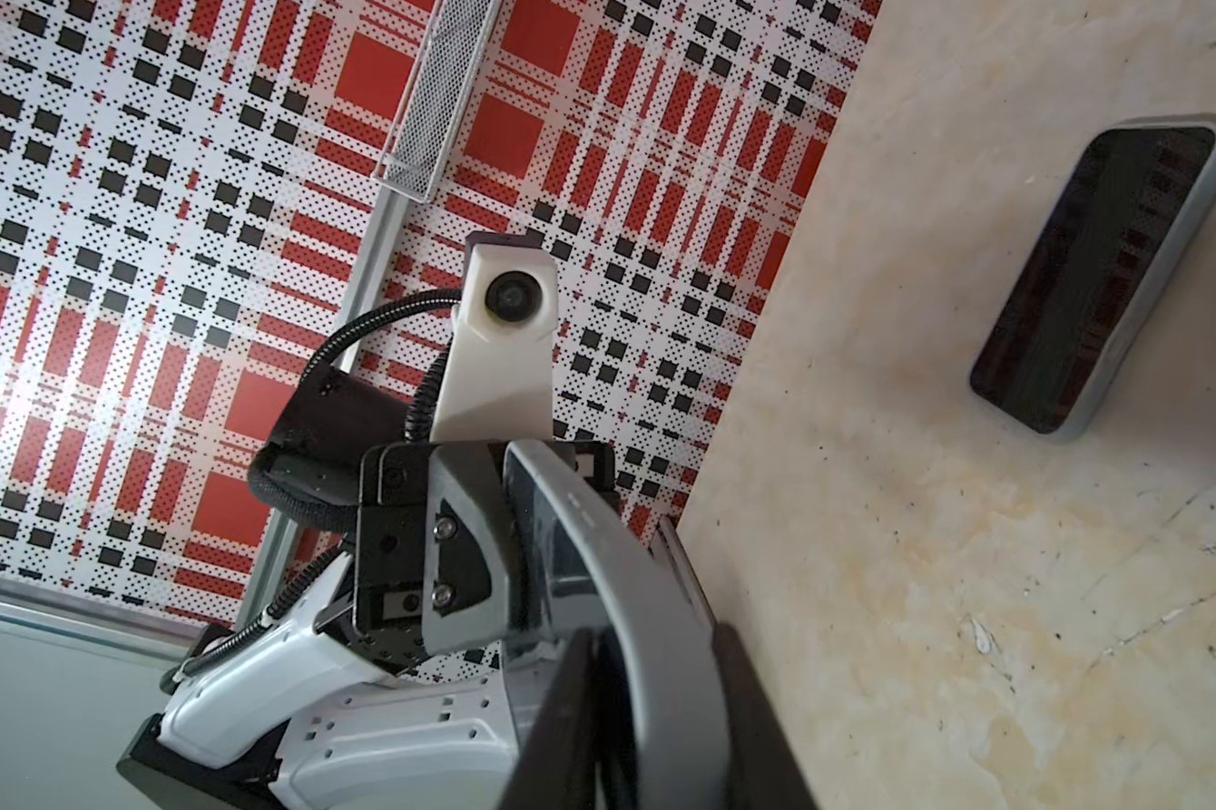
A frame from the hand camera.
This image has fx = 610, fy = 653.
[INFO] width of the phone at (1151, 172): 2.6 inches
